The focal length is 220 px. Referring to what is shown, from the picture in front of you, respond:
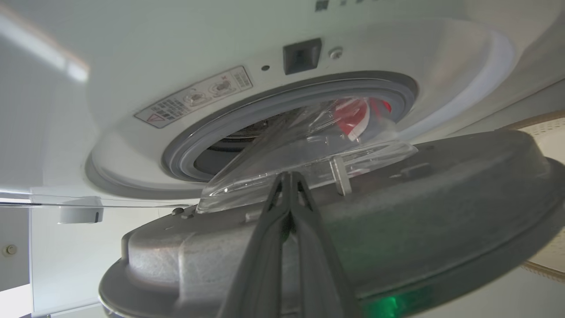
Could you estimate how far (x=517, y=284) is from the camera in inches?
17.04

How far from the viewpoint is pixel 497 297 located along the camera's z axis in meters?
0.467

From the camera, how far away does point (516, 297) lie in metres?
0.432

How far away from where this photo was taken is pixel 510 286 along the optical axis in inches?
17.57
